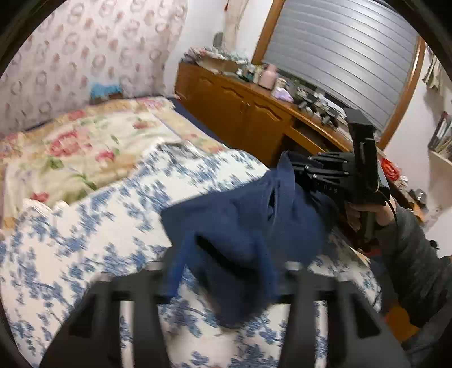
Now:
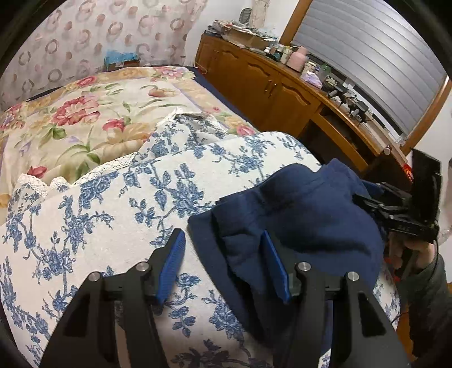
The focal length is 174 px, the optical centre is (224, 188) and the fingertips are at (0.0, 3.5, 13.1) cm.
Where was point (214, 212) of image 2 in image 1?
[175, 208]
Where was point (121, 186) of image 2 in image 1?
[117, 196]
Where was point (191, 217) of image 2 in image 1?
[162, 212]
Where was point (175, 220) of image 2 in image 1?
[152, 214]
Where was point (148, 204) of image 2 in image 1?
[136, 206]
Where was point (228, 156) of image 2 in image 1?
[188, 172]
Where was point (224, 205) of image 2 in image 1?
[182, 203]
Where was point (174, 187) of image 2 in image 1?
[152, 195]
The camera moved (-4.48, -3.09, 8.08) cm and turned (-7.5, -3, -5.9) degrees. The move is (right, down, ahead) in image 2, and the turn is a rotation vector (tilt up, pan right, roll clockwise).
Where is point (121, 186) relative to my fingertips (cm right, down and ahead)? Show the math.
Match in image 1: (117, 196)
Lens distortion: large, but it mostly cancels out here
With the camera's turn undone = (117, 196) rotated by (7.5, 3, 5.9) degrees = (129, 163)
Parallax in y = 163 - 186 = -23 px
Pixels from centre = 163 - 188 = -25 px
Depth = (focal length * move down - pixels from centre * move ahead) / parallax = (174 * (-3.09) - (-25) * 8.08) / (-23) = (-537.66 - (-202)) / (-23) = -335.66 / (-23) = 14.6 cm
Right of the camera: about -9.9 cm
Down from the camera: about -0.2 cm
From the fingertips = (right, down, depth) - fingertips = (-9.9, -0.2, 14.6) - (0.0, 3.5, 13.1) = (-9.9, -3.7, 1.5) cm
Between the fingers? no
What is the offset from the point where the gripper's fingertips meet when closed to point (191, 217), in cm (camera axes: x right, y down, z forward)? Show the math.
Match in image 1: (162, 212)
Lens distortion: small
With the camera's turn undone = (162, 212) rotated by (7.5, 3, 5.9) degrees = (172, 183)
Parallax in y = 183 - 217 = -34 px
Pixels from centre = 183 - 188 = -5 px
Depth = (focal length * move down - pixels from centre * move ahead) / parallax = (174 * (-3.09) - (-5) * 8.08) / (-34) = (-537.66 - (-40.4)) / (-34) = -497.26 / (-34) = 14.6 cm
Right of the camera = (x - centre x) * depth / focal length = (191 - 224) * 14.6 / 174 = -2.8 cm
Down from the camera = (y - centre y) * depth / focal length = (217 - 188) * 14.6 / 174 = 2.4 cm
From the fingertips = (right, down, depth) - fingertips = (-2.8, 2.4, 14.6) - (0.0, 3.5, 13.1) = (-2.8, -1.1, 1.5) cm
Between the fingers? no
